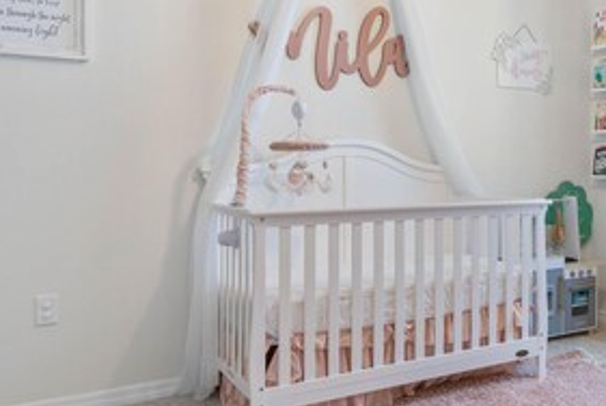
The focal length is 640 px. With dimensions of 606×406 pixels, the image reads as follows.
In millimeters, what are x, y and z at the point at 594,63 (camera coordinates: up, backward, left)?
(859, -3644, -1783)

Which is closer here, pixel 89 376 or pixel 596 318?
pixel 89 376

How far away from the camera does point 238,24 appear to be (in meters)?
2.94

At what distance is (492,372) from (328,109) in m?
1.46

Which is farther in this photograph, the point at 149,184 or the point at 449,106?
the point at 449,106

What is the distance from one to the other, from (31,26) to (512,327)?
2252 mm

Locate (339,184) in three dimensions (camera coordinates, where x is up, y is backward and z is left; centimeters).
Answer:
(9, -310, -19)

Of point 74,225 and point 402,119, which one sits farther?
point 402,119

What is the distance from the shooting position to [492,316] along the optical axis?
264cm

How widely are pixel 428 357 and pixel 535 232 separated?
0.76 m

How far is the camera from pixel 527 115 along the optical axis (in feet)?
11.8

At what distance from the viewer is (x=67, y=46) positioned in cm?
271

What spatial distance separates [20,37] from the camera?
8.68ft

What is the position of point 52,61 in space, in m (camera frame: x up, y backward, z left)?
(0.54, -2.70, 0.91)

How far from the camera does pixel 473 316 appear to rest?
2605 mm

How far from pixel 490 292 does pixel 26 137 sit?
190 cm

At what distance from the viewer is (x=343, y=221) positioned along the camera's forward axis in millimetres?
2358

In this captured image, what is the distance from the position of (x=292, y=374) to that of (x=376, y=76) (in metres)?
1.57

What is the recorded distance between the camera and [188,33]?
2.87m

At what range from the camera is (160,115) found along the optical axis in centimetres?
285

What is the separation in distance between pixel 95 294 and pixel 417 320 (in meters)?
1.28
